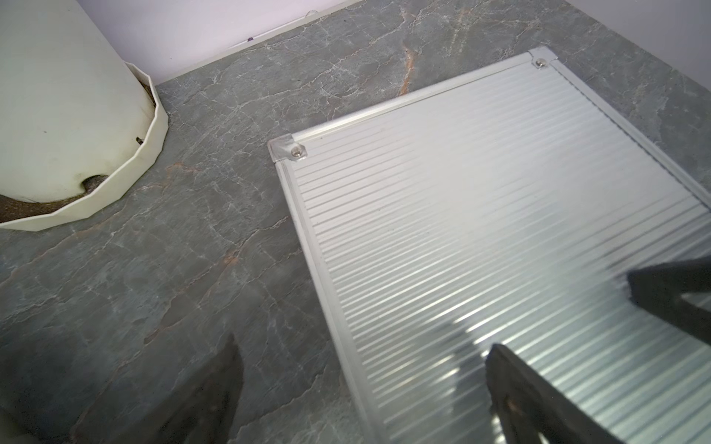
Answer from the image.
**fingers to the white pot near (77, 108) how far
(a) 23.4 cm
(b) 11.6 cm
(c) 47.5 cm**
(a) 23.4 cm

